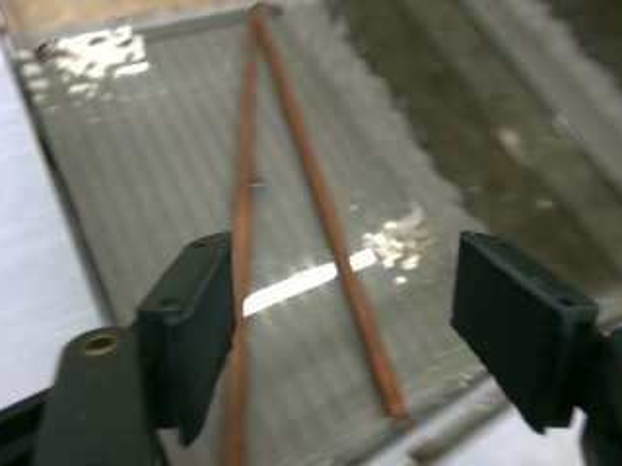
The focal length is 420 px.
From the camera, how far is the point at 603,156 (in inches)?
10.92

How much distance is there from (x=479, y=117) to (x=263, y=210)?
0.353ft

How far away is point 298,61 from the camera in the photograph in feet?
0.866

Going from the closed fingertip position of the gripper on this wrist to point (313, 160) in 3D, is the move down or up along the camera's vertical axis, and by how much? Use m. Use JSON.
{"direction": "up", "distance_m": 0.047}

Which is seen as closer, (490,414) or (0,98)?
(490,414)

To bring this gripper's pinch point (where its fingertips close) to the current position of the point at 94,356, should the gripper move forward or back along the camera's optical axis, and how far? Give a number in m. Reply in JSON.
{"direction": "back", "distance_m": 0.052}

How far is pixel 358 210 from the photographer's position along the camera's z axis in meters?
0.224

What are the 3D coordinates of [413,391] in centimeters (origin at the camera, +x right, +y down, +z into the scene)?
(4.6, 7.1, 18.8)

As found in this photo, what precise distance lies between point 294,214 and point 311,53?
0.115 m

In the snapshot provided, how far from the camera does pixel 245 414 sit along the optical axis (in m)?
0.171

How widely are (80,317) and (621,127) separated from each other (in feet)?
1.146

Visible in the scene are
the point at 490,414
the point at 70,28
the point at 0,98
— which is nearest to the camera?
the point at 490,414

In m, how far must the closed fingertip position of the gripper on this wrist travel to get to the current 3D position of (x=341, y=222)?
0.106

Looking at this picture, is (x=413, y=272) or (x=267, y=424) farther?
(x=413, y=272)

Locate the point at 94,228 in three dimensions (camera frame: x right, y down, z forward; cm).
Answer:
(-9.9, -0.2, 19.3)

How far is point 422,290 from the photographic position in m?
0.211

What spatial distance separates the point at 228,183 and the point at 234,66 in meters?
0.083

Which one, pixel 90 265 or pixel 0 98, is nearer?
pixel 90 265

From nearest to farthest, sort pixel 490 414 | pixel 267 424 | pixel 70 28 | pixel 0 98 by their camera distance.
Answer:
pixel 267 424 → pixel 490 414 → pixel 0 98 → pixel 70 28

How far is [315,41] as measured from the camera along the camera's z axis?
0.257 m

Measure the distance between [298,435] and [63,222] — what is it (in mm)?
140

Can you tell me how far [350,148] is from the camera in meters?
0.241

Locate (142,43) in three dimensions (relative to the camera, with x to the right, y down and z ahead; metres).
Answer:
(-0.099, -0.112, 0.248)

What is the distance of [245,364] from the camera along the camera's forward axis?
0.179m

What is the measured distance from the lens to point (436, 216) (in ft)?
0.712

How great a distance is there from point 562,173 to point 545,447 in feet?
0.404

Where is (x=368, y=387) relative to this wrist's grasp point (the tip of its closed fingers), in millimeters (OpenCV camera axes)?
(16, 60, 71)
